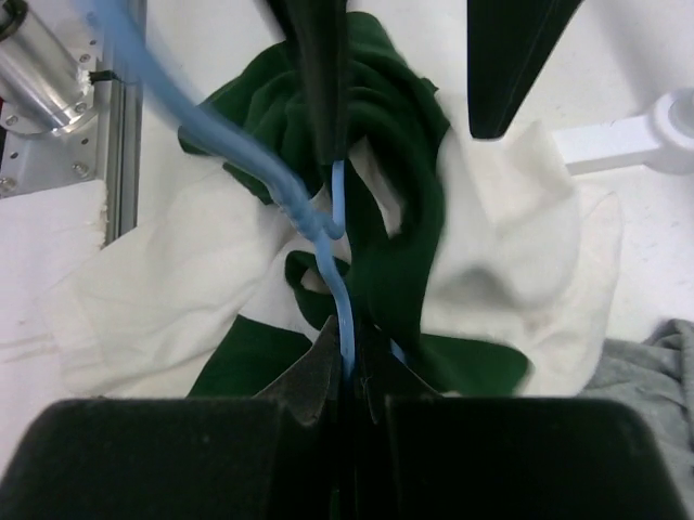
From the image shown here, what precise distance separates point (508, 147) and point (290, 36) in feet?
0.639

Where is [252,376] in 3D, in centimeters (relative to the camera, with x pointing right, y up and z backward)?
(-5.7, -6.4, -24.1)

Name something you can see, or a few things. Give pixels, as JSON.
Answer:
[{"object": "hanger", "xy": [312, 220]}]

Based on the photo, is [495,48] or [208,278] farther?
[208,278]

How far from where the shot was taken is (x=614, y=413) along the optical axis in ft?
0.110

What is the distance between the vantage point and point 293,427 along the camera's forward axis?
4.0 cm

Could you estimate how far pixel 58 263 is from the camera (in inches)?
12.31

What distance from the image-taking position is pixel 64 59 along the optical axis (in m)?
0.344

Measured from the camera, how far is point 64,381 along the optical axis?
25.8cm

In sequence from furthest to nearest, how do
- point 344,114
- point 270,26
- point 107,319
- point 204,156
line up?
1. point 270,26
2. point 204,156
3. point 107,319
4. point 344,114

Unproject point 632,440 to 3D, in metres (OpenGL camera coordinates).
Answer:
(0.021, -0.013, -0.032)

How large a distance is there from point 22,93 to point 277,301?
0.278m

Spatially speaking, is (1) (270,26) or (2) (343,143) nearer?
(2) (343,143)

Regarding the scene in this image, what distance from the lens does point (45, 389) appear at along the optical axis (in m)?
0.276

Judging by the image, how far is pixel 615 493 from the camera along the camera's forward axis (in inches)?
1.17

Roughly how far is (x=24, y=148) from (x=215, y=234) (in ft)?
0.655

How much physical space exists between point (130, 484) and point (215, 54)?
435 mm

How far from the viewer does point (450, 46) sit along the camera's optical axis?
37.5 centimetres
